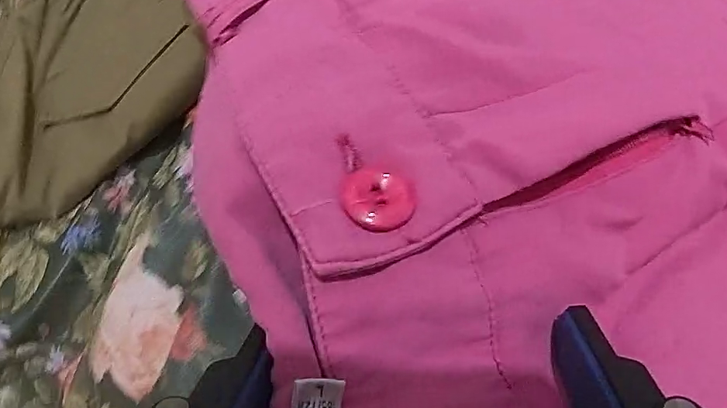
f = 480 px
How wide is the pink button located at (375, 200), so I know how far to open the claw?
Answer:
1.7 cm
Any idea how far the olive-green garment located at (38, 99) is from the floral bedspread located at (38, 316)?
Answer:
13.6 cm
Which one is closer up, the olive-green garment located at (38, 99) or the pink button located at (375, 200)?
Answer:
the pink button
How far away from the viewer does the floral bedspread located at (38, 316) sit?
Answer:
16.5 cm
